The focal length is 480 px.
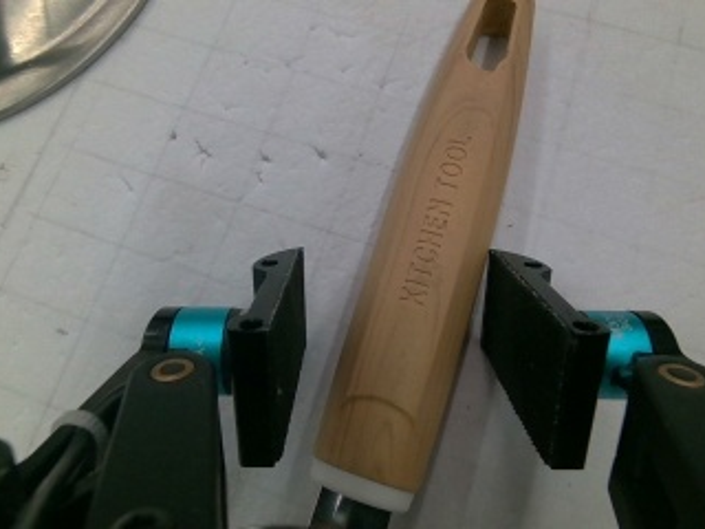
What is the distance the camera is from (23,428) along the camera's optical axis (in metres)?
0.11

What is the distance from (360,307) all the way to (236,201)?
0.04 metres

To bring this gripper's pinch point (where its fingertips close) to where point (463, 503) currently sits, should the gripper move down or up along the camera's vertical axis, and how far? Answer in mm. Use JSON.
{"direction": "down", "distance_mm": 43}

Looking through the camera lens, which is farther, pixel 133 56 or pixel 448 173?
pixel 133 56

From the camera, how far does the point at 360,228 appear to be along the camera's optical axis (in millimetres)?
116

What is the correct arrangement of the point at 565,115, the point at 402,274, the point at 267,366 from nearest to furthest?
1. the point at 267,366
2. the point at 402,274
3. the point at 565,115

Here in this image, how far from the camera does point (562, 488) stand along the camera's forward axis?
0.10 meters

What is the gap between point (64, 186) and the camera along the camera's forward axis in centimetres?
12.0

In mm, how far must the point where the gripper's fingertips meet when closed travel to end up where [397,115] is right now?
47

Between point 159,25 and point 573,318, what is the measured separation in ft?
0.42

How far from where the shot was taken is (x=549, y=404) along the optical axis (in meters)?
0.07

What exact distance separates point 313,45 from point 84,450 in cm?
11.0

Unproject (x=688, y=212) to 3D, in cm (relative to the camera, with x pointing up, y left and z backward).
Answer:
(1.3, -8.2, -11.6)

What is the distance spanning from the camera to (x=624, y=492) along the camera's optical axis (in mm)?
67

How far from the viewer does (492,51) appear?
4.94 inches

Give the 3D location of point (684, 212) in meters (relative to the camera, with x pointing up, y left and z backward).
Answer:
(0.013, -0.081, -0.116)

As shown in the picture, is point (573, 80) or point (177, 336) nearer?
point (177, 336)

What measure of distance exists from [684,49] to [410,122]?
0.250 feet

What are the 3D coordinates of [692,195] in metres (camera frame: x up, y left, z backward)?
(0.017, -0.084, -0.117)

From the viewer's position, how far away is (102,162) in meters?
0.12

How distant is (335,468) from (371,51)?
10.3 centimetres

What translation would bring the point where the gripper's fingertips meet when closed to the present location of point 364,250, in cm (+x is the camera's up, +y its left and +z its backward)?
(1.1, 0.6, -0.1)

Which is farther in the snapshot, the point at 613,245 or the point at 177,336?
the point at 613,245

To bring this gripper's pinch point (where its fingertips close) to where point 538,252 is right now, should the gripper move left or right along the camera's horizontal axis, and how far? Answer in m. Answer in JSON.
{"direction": "right", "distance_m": 0.035}

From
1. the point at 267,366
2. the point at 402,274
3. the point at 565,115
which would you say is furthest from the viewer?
the point at 565,115

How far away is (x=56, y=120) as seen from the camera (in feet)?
0.41

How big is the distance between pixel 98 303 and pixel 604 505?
0.400ft
